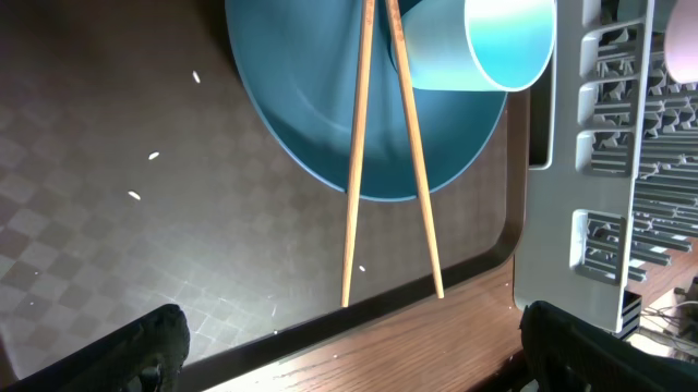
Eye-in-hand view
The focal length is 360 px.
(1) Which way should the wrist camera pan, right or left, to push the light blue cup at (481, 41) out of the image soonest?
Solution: left
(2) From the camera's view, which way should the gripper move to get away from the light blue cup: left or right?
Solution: left
